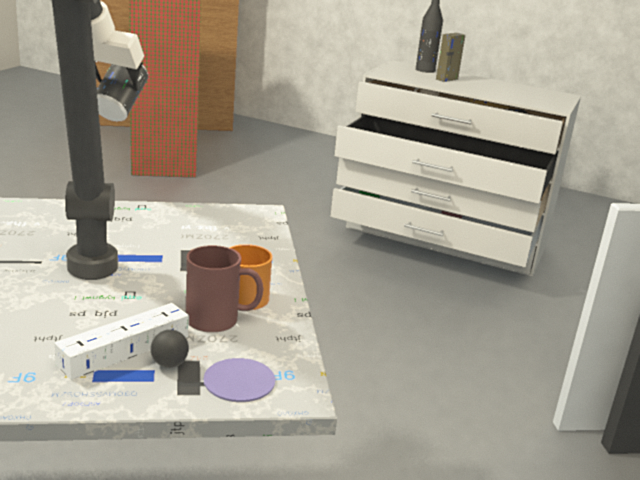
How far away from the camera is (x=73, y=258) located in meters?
1.30

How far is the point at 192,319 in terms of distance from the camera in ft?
3.96

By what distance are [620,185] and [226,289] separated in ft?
9.39

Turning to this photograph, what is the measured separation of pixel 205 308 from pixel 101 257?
0.24 meters

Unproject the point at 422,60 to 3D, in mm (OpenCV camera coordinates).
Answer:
(372, -652, 2931)

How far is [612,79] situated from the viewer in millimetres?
3462

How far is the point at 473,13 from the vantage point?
3594mm

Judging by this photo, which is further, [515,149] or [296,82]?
[296,82]

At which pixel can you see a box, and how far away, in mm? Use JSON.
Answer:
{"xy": [116, 341], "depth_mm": 1099}

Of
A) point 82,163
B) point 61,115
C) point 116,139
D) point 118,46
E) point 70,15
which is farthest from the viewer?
point 61,115

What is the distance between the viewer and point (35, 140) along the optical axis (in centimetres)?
363.7

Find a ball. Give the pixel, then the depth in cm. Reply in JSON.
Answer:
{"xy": [169, 348], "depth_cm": 108.7}

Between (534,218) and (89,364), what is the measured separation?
181.5 centimetres

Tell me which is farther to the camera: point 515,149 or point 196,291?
point 515,149

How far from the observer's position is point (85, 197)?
1.26 meters

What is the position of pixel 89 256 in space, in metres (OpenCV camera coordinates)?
(-0.374, 0.027, 1.311)

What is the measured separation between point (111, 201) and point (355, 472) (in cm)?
92.7

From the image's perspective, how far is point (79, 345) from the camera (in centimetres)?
108.0

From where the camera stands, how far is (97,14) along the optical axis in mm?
1392
